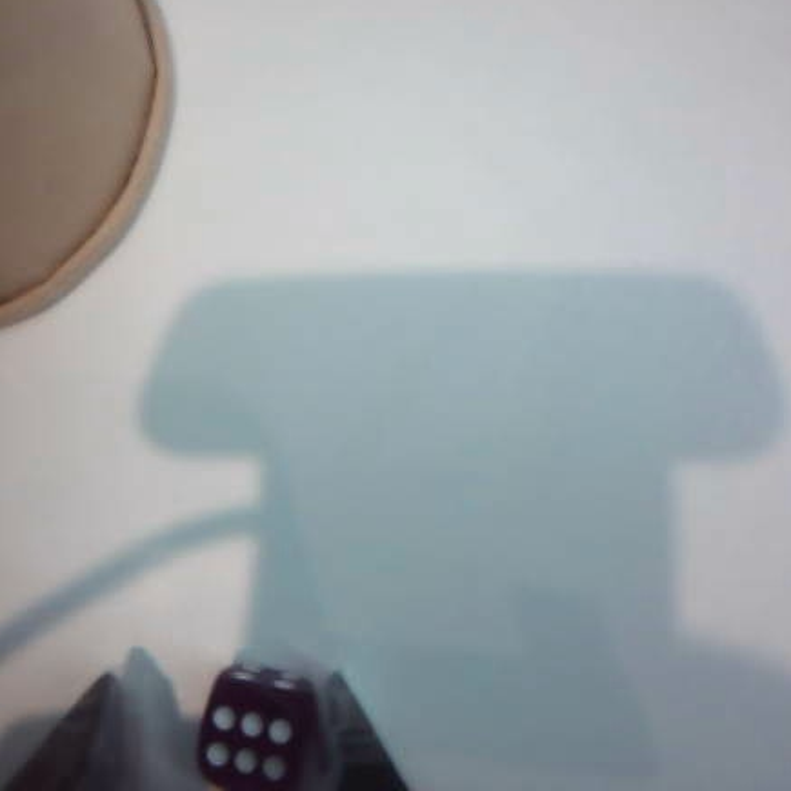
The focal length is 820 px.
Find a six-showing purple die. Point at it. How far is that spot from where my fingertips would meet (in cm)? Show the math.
Where the fingertips would meet: at (222, 674), depth: about 9.6 cm
Six-showing purple die: at (259, 726), depth: about 10.0 cm
Ahead = object depth - fingertip depth = 10.0 - 9.6 = 0.4 cm
Right of the fingertips: about 0.4 cm
Down from the fingertips: about 0.8 cm
Straight-line distance = sqrt(ahead^2 + right^2 + down^2) = sqrt(0.4^2 + 0.4^2 + 0.8^2) = 1.0 cm
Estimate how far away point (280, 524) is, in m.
0.113
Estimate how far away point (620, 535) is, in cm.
10.8
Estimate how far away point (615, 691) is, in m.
0.105
